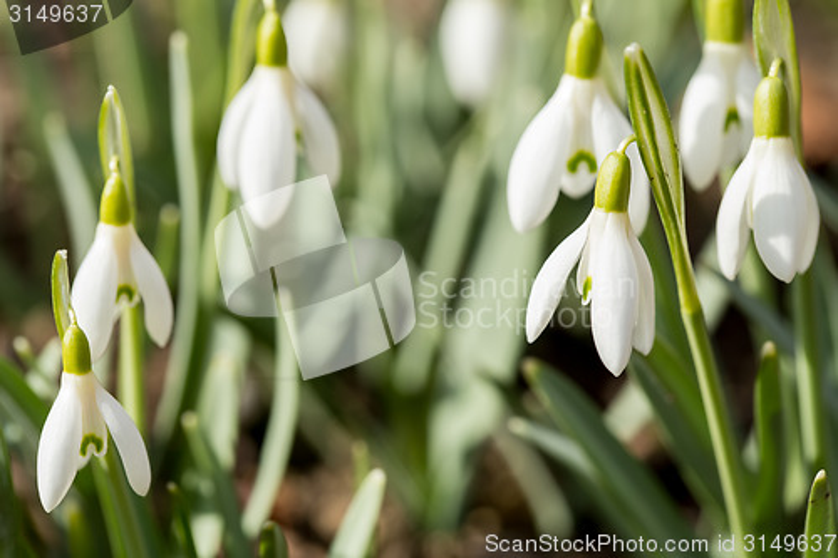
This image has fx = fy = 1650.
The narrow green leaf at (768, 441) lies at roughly 26.8 centimetres from the camera.
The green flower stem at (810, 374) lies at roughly 26.8 centimetres from the camera.
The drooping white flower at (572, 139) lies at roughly 25.1 centimetres from the camera.
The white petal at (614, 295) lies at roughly 22.5 centimetres from the camera.
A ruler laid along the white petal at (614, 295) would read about 2.2 centimetres.
